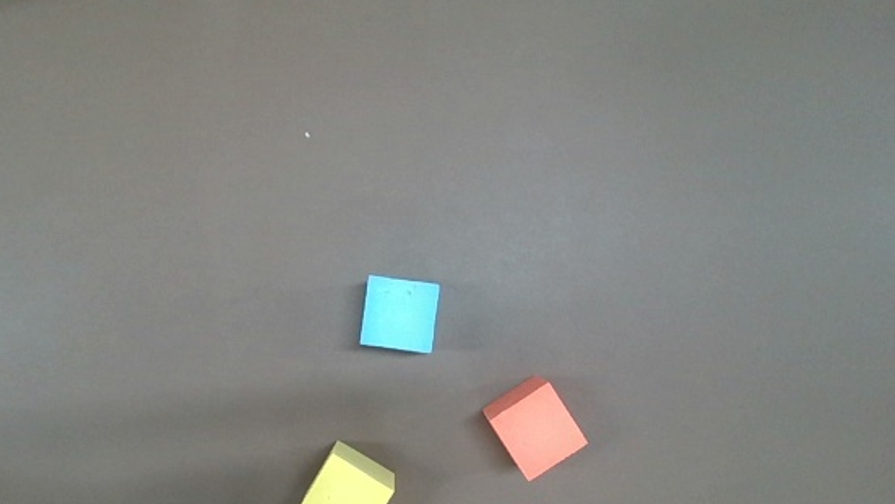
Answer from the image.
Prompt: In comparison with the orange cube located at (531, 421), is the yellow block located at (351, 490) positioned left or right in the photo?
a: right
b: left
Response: b

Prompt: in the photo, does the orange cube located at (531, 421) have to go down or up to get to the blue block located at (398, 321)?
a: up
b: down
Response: a

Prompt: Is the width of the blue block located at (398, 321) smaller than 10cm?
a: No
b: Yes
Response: b

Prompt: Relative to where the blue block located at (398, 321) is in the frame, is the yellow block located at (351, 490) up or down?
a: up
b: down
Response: b

